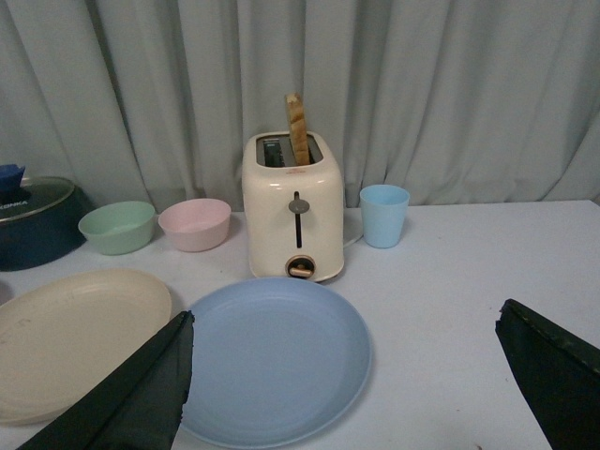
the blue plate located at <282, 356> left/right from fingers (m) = left by 0.028
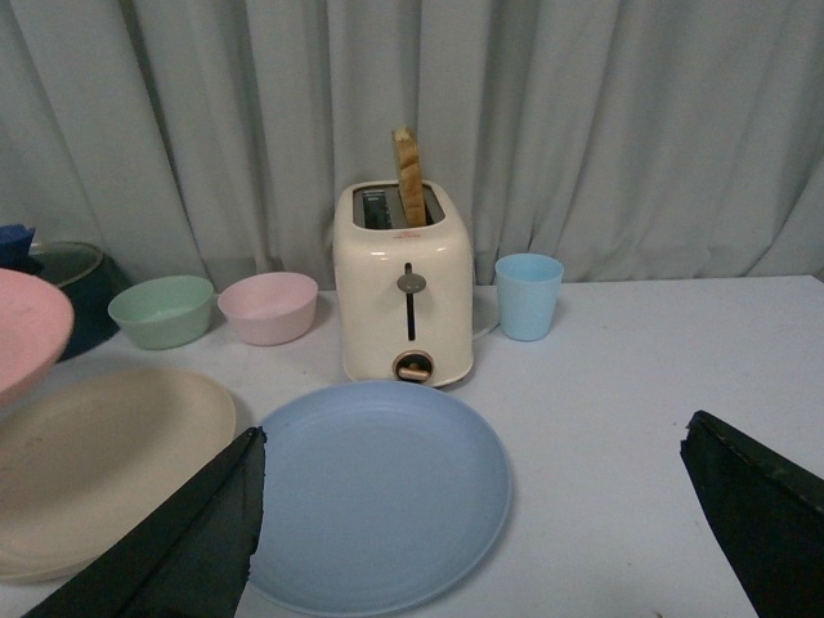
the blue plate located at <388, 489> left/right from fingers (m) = left by 0.028
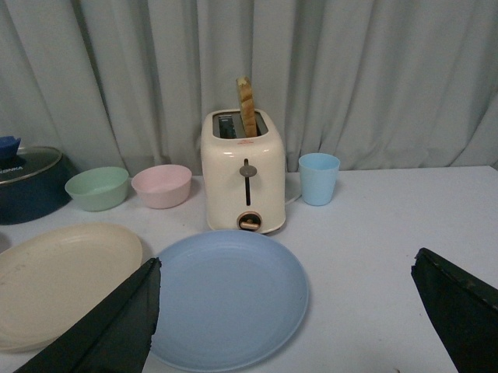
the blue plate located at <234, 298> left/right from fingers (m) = left by 0.028
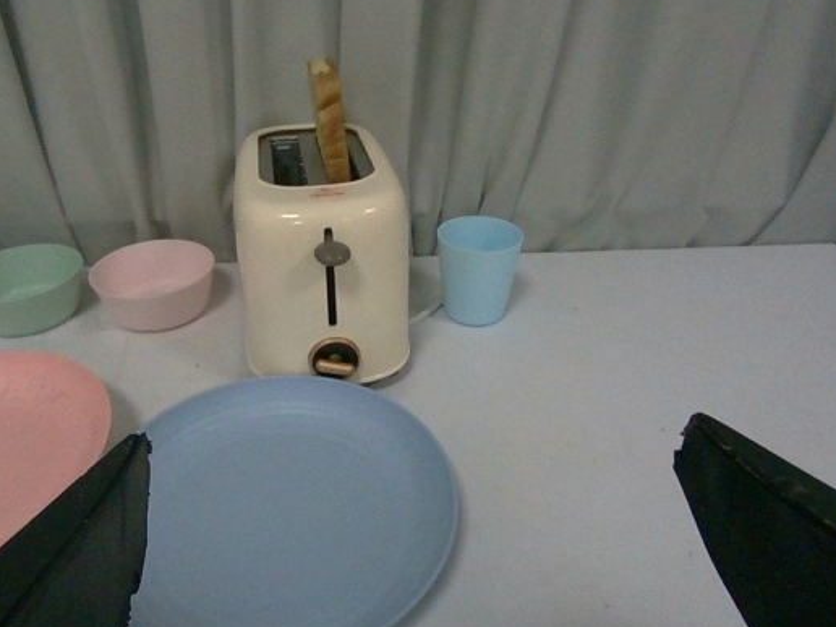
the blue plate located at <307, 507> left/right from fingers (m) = left by 0.026
